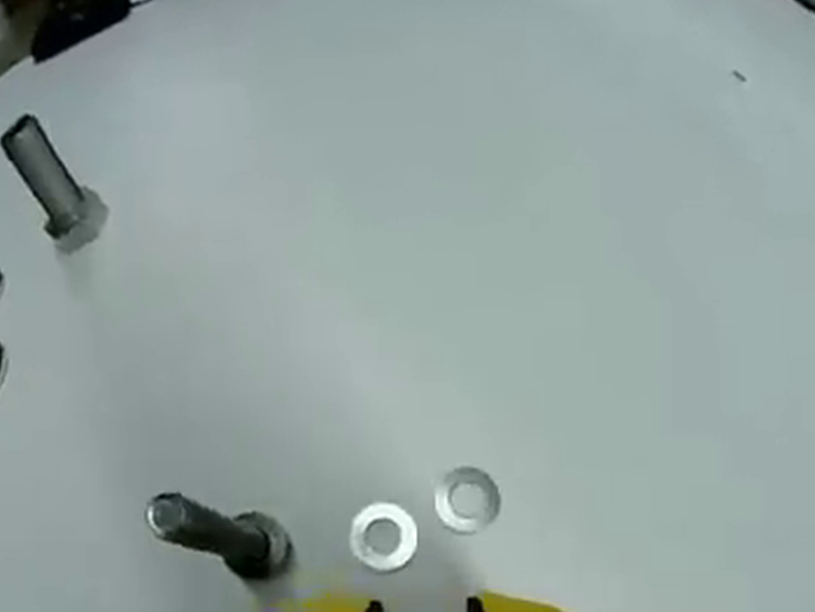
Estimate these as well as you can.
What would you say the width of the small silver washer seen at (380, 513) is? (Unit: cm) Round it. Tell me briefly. About 2 cm, judging by the image.
